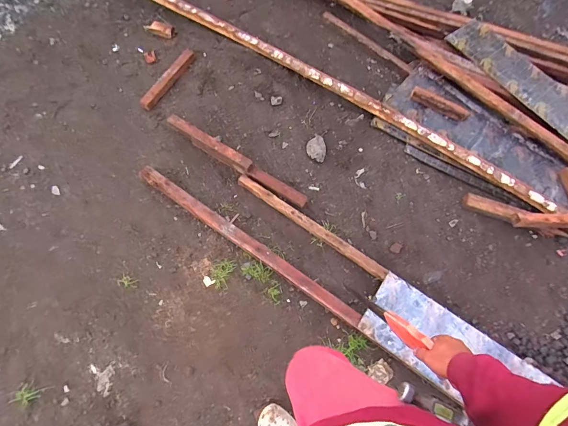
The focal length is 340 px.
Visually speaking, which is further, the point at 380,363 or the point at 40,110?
the point at 40,110

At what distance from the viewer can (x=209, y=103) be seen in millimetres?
1519

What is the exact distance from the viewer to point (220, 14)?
5.400 ft

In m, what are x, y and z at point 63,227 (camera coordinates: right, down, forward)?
(-0.865, 0.057, 1.334)

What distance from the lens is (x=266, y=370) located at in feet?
3.944

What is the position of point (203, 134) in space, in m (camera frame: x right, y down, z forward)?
(-0.329, -0.319, 1.384)

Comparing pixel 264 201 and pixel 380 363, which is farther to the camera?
pixel 264 201

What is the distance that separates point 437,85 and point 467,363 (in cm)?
144.7

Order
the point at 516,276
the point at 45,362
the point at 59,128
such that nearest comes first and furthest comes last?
the point at 45,362 < the point at 516,276 < the point at 59,128

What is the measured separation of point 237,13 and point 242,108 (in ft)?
1.752

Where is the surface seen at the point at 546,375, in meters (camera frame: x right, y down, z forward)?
(0.898, 0.558, 1.162)

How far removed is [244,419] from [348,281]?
604 millimetres

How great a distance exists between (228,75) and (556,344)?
168.4 centimetres

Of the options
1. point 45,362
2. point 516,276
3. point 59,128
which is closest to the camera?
point 45,362

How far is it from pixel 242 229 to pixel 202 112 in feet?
1.889

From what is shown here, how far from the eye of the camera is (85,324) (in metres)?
1.198

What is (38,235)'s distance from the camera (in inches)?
51.45

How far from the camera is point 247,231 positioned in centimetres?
136.1

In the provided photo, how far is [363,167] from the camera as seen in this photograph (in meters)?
1.454

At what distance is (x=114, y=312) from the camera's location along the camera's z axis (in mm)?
1227

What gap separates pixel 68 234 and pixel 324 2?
1629 millimetres

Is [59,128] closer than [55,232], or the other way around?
[55,232]

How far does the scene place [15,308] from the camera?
3.912 feet
